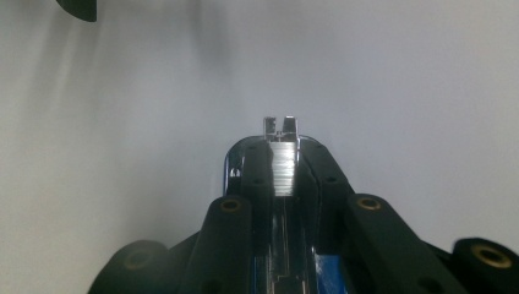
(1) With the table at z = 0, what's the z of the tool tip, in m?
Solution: 0.039m
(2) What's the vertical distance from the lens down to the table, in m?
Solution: 0.141m
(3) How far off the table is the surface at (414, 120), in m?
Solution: 0.000m
